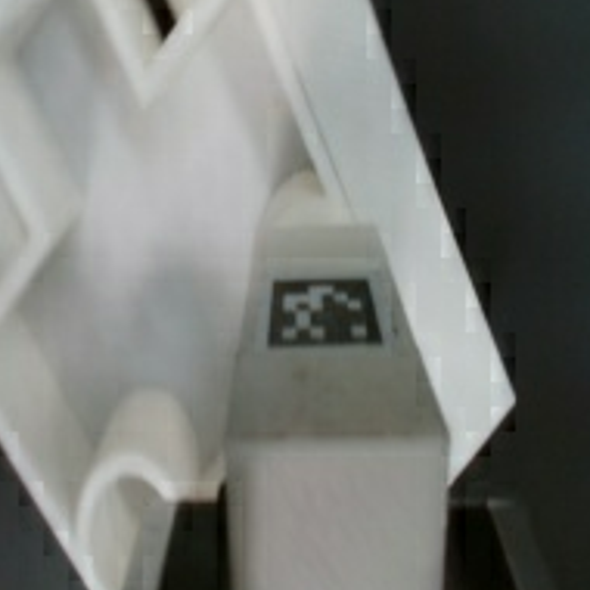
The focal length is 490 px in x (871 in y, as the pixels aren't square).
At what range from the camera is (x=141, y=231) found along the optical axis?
163mm

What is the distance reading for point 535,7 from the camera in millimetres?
156

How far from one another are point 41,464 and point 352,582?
0.410 ft

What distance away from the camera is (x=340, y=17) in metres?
0.125

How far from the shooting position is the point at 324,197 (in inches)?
5.42

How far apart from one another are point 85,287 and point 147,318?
0.021m

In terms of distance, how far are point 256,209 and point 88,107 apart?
0.183 feet

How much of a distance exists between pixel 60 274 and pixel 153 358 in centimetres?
3.4

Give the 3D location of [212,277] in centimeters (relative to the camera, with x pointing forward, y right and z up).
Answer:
(16.7, -2.8, 0.3)

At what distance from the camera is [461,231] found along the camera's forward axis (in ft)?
0.552

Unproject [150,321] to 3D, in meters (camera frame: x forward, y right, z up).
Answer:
(0.169, -0.050, -0.005)

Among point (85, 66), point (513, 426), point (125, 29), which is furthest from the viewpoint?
point (513, 426)

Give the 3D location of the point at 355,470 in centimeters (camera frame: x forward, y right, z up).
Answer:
(6.6, 0.8, -1.3)

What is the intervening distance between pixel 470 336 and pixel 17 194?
0.130 m

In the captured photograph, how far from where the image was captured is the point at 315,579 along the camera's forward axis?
68mm

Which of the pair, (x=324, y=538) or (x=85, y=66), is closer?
(x=324, y=538)

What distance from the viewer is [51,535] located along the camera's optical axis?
0.181 metres

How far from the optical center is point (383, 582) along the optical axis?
6.9 cm

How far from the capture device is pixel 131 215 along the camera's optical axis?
162 millimetres

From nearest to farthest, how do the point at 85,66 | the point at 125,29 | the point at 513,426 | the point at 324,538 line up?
the point at 324,538 → the point at 125,29 → the point at 85,66 → the point at 513,426

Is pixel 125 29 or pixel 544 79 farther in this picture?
pixel 544 79

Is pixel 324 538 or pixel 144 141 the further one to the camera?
pixel 144 141

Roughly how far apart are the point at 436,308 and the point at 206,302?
76 millimetres
